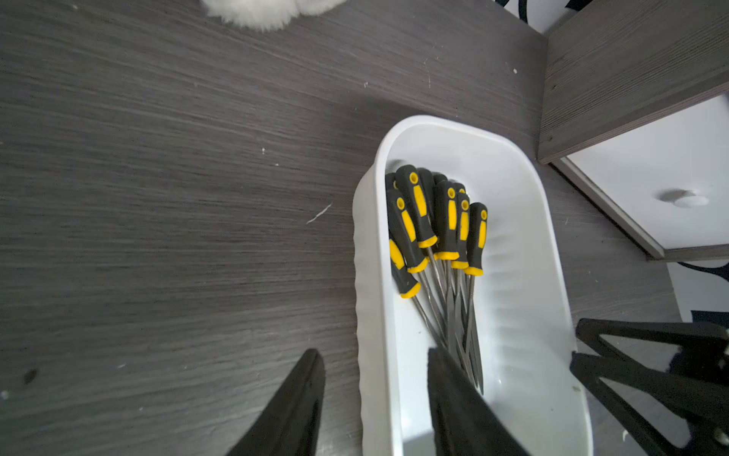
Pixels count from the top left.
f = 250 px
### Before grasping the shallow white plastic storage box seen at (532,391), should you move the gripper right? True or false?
True

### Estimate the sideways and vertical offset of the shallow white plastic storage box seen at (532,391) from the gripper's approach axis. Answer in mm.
Right: 127mm and down: 116mm

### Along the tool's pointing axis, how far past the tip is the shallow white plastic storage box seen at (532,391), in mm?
59mm

